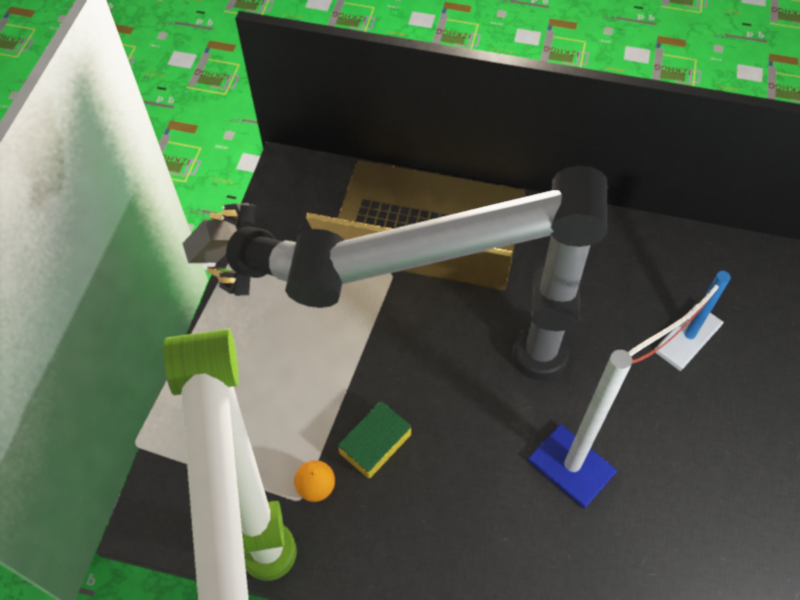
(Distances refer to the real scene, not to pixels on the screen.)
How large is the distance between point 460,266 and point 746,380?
51.9cm

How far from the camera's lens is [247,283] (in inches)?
50.54

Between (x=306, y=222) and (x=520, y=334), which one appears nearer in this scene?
(x=520, y=334)

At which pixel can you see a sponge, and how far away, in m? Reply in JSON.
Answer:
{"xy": [375, 439], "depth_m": 1.398}

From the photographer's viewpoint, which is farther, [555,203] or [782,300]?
[782,300]

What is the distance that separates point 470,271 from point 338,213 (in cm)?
31.0

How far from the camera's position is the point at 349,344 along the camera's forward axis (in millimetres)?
1525

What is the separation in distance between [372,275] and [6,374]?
0.734 meters

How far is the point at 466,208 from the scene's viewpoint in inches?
65.22

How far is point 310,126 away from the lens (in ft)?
5.539

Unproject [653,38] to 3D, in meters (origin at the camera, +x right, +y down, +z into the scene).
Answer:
(0.811, -0.837, 2.817)

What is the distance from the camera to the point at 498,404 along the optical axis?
4.810 feet

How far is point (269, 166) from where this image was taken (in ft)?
5.667

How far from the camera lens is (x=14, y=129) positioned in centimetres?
137.0

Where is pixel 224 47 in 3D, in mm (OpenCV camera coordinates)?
(-560, -806, 2809)

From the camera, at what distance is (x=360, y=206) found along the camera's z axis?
1.661m

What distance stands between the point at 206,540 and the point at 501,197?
3.223 ft

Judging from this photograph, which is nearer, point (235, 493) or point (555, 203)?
point (235, 493)
